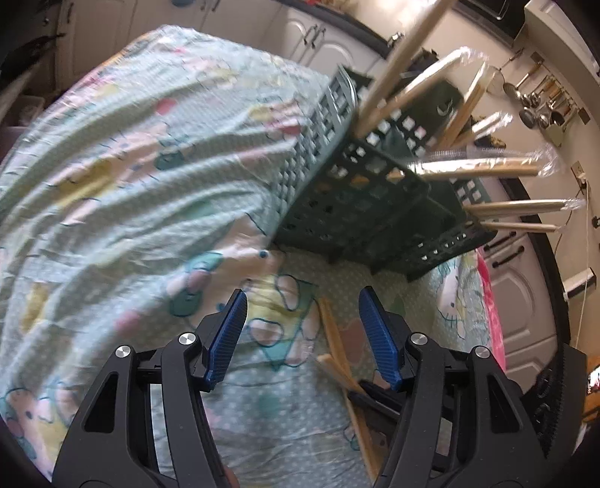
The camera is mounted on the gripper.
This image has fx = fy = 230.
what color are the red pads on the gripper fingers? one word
Blue

How far does the light blue cartoon tablecloth at (131, 158) sit from the surface at (312, 423)?
It's about 23.7 cm.

Which object, the surface at (124, 198) or the surface at (356, 111), has more distance to the camera?
The surface at (124, 198), by depth.

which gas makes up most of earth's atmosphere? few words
Nitrogen, about 78%

How do the surface at (346, 130) and the light blue cartoon tablecloth at (131, 158) compare, which is closer to the camera?
The closer one is the surface at (346, 130).

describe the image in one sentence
A two-fingered gripper is over a patterned cloth with thin wooden sticks between its fingers, near a slotted basket holding more sticks, some in clear plastic wrap.

Based on this photo, what's the distance between the loose chopsticks at (336, 334) and the dark green slotted utensil basket at (375, 210)?
roughly 9.1 cm

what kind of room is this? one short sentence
It looks like a kitchen, with cabinets and hanging utensils in the background.

